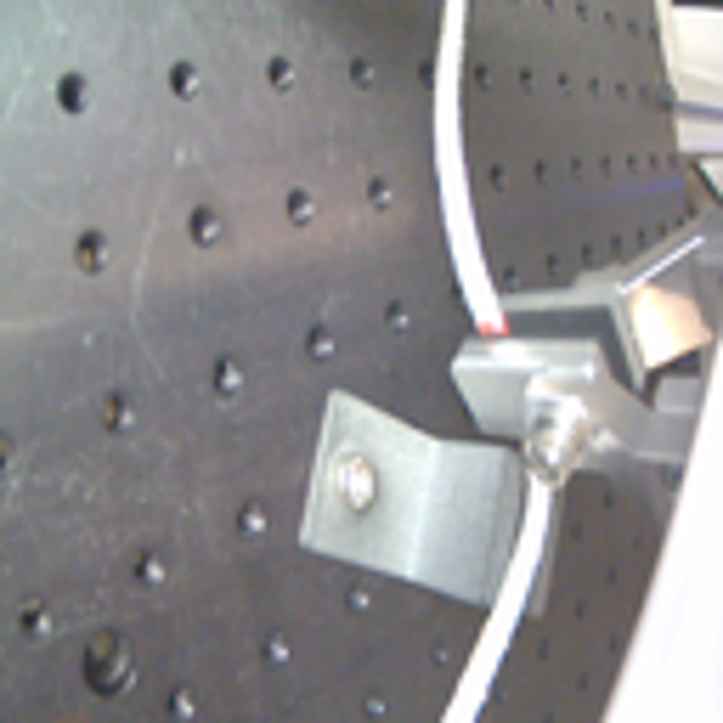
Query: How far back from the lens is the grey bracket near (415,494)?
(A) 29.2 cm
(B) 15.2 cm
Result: B
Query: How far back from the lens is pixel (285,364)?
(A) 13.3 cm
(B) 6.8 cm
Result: A
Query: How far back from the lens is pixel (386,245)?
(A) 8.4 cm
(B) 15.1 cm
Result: B
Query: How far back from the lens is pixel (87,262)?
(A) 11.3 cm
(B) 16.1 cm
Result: A
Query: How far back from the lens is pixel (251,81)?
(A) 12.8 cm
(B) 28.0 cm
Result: A
